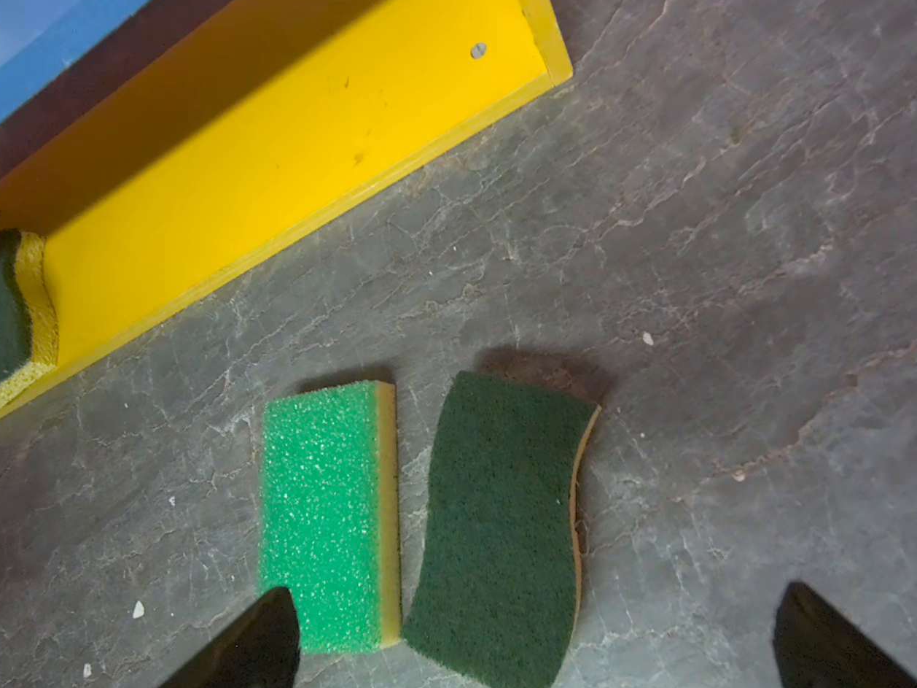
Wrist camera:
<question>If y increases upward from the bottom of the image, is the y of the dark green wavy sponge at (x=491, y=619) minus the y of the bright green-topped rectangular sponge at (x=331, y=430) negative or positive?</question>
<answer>Negative</answer>
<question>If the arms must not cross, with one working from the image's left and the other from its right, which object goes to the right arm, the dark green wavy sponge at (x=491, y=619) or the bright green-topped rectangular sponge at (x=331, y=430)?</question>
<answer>The dark green wavy sponge</answer>
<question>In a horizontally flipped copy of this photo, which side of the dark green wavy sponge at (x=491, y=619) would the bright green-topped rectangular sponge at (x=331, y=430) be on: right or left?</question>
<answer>Right</answer>
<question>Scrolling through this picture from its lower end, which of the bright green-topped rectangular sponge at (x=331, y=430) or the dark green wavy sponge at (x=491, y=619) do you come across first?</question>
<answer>The dark green wavy sponge</answer>
